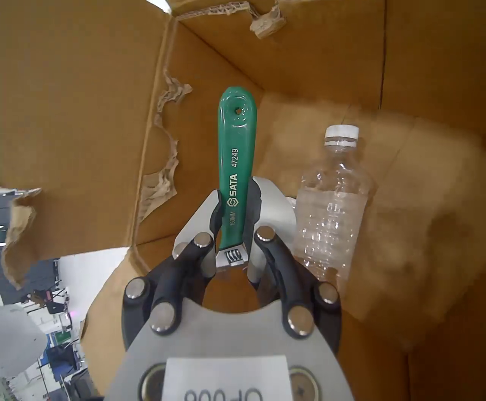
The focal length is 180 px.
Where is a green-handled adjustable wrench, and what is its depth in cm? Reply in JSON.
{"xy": [237, 113], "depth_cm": 9.8}
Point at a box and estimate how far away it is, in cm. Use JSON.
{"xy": [112, 91], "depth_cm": 13.7}
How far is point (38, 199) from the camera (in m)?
0.129
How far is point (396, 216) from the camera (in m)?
0.174
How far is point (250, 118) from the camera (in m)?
0.101
